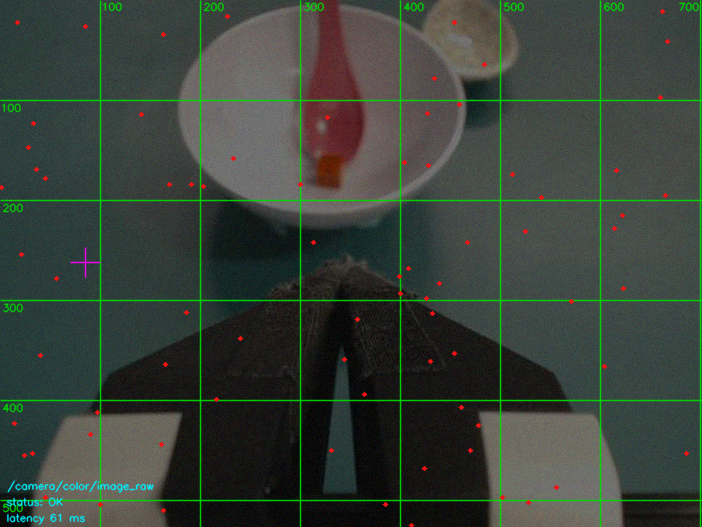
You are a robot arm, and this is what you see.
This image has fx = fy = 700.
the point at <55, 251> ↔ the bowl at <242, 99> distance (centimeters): 12.4
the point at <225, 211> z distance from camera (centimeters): 36.3
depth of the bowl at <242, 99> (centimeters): 37.1
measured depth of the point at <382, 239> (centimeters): 35.4
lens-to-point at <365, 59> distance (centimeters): 38.0
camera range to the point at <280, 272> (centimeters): 34.4
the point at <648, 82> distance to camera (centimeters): 41.5
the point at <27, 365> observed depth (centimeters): 31.7
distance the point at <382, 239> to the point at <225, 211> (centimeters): 8.3
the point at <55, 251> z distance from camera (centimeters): 34.9
